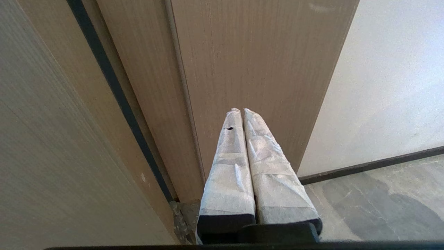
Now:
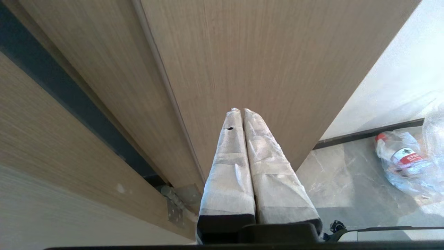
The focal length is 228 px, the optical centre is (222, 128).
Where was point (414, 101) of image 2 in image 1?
[398, 137]
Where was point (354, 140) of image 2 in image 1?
[350, 175]
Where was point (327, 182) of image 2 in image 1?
[326, 214]
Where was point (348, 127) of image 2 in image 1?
[341, 161]
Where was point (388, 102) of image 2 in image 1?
[374, 136]
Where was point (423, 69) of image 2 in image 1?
[395, 105]
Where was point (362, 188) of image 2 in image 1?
[361, 220]
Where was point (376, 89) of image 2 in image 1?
[359, 122]
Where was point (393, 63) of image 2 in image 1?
[368, 98]
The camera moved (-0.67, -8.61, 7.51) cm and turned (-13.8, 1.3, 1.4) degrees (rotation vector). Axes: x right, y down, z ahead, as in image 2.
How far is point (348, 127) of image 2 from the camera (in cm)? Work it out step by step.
Match in image 1: (341, 161)
Lens distortion: small
Corrected for the turn = (341, 161) rotated by (13.8, -1.3, -1.4) degrees = (334, 103)
Parallax in y = 103 - 127 = -24 px
Pixels from centre = 103 - 128 = -25 px
Depth = (focal length · move down - pixels from centre · move ahead) / parallax = (228 · (-8.61) - (-25) · 7.51) / (-24) = (-1963.08 - (-187.75)) / (-24) = -1775.33 / (-24) = 74.0 cm
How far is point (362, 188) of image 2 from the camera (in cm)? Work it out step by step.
Match in image 1: (361, 220)
Lens distortion: small
Corrected for the turn = (361, 220) rotated by (13.8, -1.3, -1.4) degrees = (347, 157)
Parallax in y = 157 - 188 = -31 px
Pixels from centre = 157 - 128 = 29 px
Depth = (focal length · move down - pixels from centre · move ahead) / parallax = (228 · (-8.61) - 29 · 7.51) / (-31) = (-1963.08 - 217.79) / (-31) = -2180.87 / (-31) = 70.4 cm
